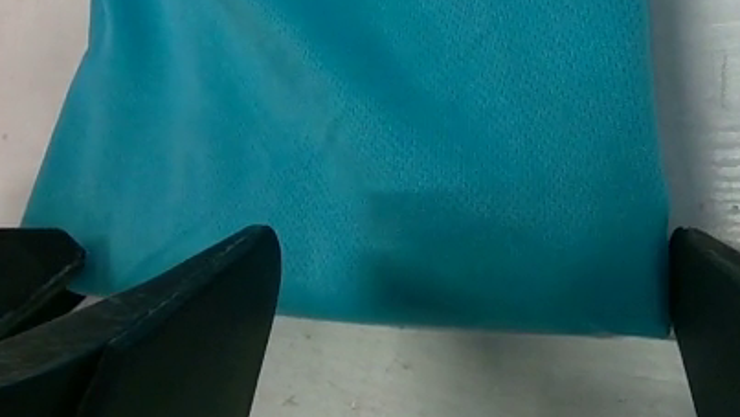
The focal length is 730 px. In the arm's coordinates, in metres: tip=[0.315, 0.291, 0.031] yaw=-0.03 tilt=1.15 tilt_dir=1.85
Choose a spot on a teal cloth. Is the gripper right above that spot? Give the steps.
Teal cloth: pixel (370, 39)
Where the gripper would land: (461, 233)
Offset right in the image ≈ -0.024 m
Offset up in the image ≈ 0.046 m
Image right, in the arm's axes = (cos(yaw), sin(yaw)) = (cos(-0.03), sin(-0.03)) = (1.000, -0.030)
Image up, in the arm's axes = (-sin(yaw), cos(yaw)) = (0.030, 1.000)
Move = offset right * image right + offset up * image up = -0.024 * (1.000, -0.030) + 0.046 * (0.030, 1.000) = (-0.023, 0.047) m
Target = tip + move = (0.315, 0.291) + (-0.023, 0.047) = (0.292, 0.338) m
Length of the move = sqrt((-0.023)^2 + 0.047^2) = 0.052 m
Lined up (within 0.02 m)? 0.052 >= 0.02, so no
